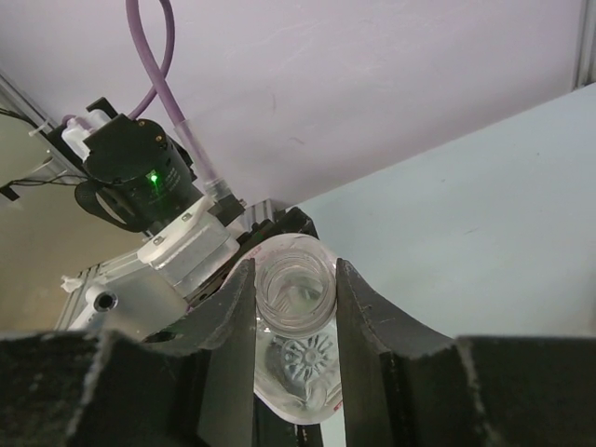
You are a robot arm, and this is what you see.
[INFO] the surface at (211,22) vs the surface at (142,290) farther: the surface at (142,290)
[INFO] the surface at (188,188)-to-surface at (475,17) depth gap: 15.7 inches
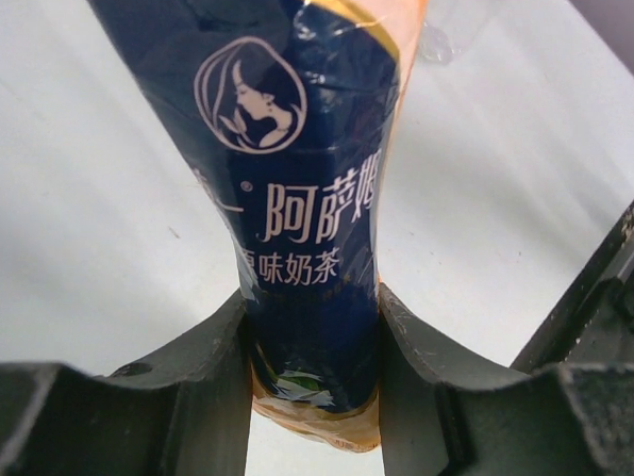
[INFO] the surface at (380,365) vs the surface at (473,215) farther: the surface at (473,215)
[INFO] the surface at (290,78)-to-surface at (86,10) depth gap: 10.0 inches
